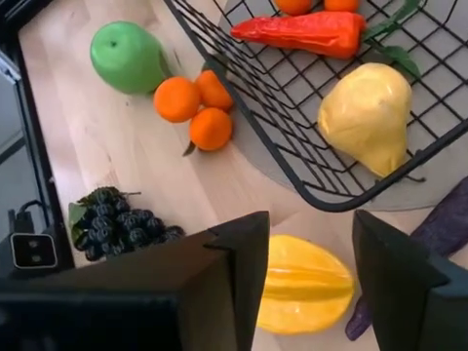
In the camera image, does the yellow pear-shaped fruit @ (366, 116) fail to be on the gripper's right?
no
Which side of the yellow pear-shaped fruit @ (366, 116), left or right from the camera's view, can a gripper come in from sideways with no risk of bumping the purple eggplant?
left
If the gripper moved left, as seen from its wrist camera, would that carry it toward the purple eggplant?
no
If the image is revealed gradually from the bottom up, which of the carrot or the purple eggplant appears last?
the carrot
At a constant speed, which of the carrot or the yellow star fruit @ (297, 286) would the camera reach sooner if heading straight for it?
the yellow star fruit
